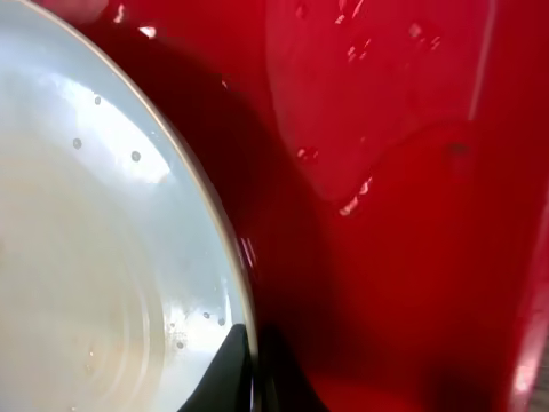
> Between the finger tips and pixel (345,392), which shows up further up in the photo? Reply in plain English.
In the photo, the finger tips appear further up.
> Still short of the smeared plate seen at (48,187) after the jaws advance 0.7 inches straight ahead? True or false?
true
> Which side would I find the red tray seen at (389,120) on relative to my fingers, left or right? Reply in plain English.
Going by the photo, right.
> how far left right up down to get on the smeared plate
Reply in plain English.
I'd say 2.4 inches left and 1.2 inches up.
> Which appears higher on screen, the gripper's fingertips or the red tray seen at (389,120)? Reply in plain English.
In the image, the red tray seen at (389,120) appears higher than the gripper's fingertips.
